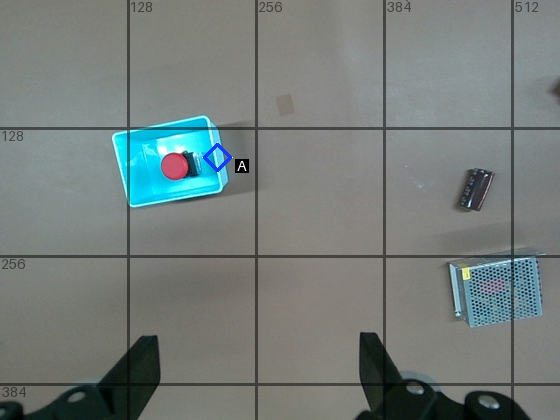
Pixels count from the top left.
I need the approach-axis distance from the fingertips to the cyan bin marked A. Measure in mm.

The along-axis distance from the fingertips to the cyan bin marked A works out to 325 mm.

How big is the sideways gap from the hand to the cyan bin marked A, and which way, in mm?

In the left-right direction, the cyan bin marked A is displaced from the claw by 82 mm to the left.

